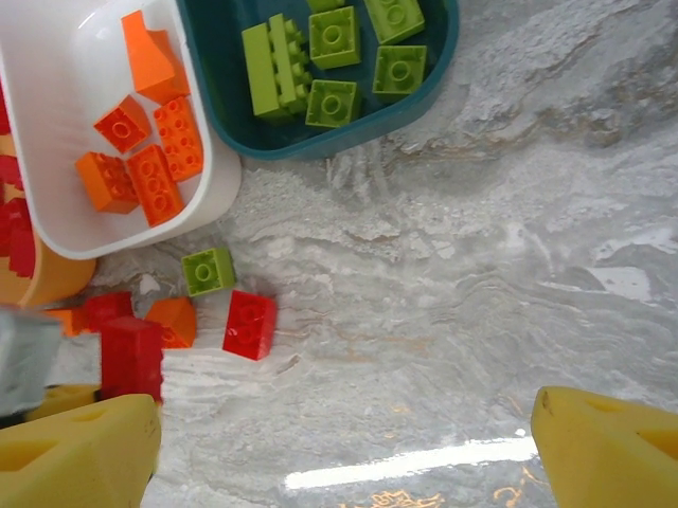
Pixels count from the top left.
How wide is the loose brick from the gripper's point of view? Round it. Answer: 4 cm wide.
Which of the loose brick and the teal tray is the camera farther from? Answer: Probably the loose brick.
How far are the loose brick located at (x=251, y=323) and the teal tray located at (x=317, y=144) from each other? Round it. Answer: ~14 cm
